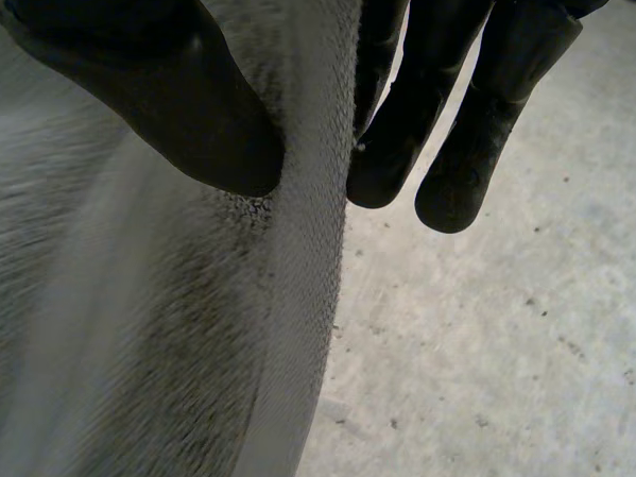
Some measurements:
pixel x=571, y=322 z distance from camera	22.3 inches
pixel x=576, y=441 z distance from camera	19.2 inches
pixel x=325, y=450 z distance from camera	18.3 inches
pixel x=616, y=37 z distance from camera	37.0 inches
pixel x=549, y=86 z distance from camera	32.8 inches
pixel x=490, y=262 z distance from camera	23.9 inches
camera depth of pixel x=448, y=354	20.9 inches
3D dist pixel x=325, y=450 to pixel x=616, y=37	42.3 inches
